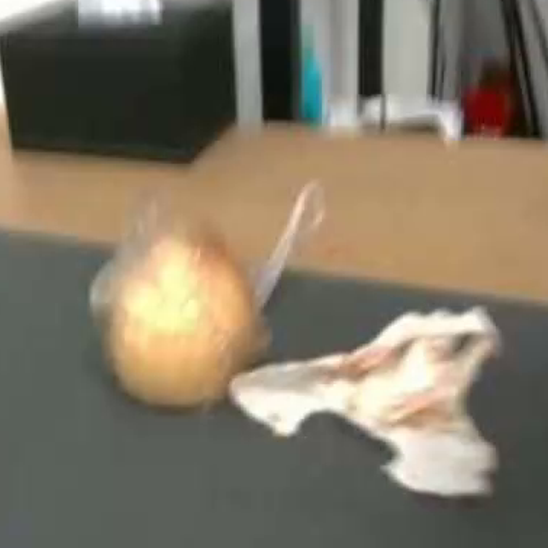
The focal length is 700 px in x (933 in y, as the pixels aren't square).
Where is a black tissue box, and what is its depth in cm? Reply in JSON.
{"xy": [123, 86], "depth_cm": 64.7}
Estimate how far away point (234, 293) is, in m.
0.368
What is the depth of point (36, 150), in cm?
71.0
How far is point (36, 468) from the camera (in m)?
0.341
